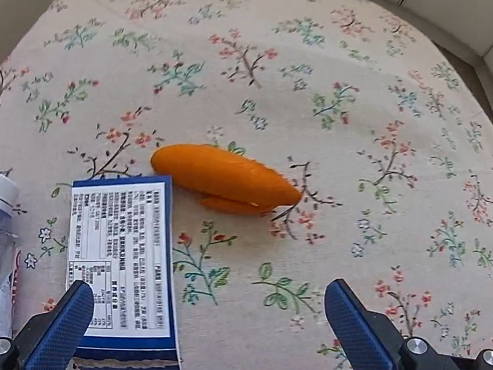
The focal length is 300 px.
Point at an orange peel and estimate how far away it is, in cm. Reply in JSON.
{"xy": [225, 179], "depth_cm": 15.7}
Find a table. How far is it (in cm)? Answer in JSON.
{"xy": [309, 43], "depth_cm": 22.4}
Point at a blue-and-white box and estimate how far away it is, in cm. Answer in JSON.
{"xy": [123, 264], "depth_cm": 14.4}
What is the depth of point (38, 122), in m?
0.186
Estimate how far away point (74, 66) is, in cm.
20.2
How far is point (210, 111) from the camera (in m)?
0.196
